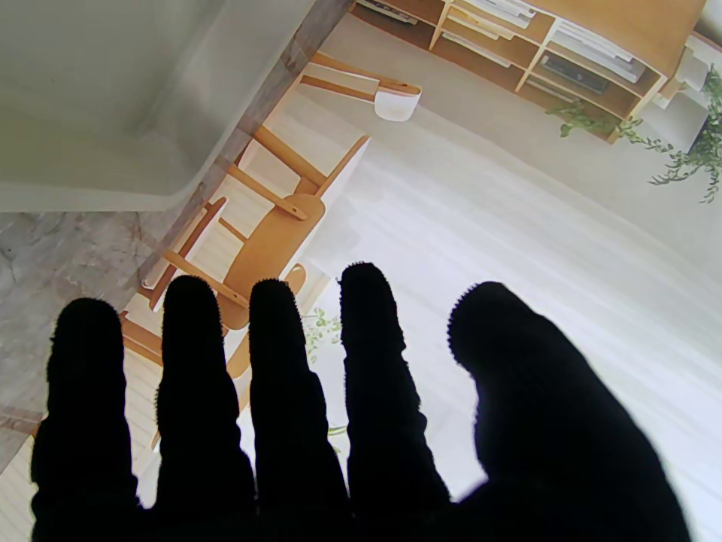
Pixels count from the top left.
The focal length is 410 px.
**Judging from the image, how far is point x=480, y=200 from point x=712, y=252 in millimetres? A rough figure will do. Tell me briefly.**
Around 240mm.

**Relative to the camera, is point x=304, y=43 nearer than point x=448, y=22? (Y/N)**
Y

**Give an estimate of the distance between point x=448, y=22 and point x=237, y=250. Use millimetres. A rough figure will do. Tell me briefly.**
That's roughly 368mm.

**Need depth of point x=712, y=252 from the camera. Use millimetres. A rough figure will do. Tell me briefly.**
Around 461mm.

**So is point x=480, y=200 further from the camera than 900mm, would you say? (Y/N)**
N

**I'd like the distance from the camera to point x=237, y=250. Use millimetres. A rough figure will do. Tell me briefly.**
460mm or so.

**What depth does the camera see point x=348, y=69 at in millimetres? A rough figure will do. Tell me briefly.**
It's 494mm away.

